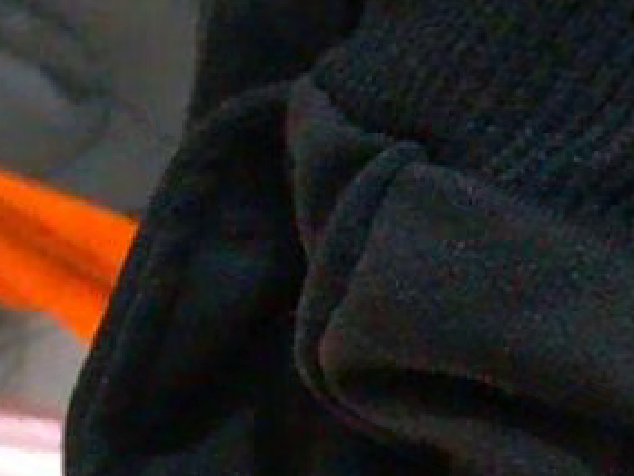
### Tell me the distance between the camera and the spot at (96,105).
1.043 metres

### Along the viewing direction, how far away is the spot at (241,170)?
0.097 metres

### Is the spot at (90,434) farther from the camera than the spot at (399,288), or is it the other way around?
the spot at (90,434)

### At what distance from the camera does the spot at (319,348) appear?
0.072 metres

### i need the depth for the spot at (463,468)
0.062 metres

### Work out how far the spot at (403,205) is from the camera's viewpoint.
0.066 metres

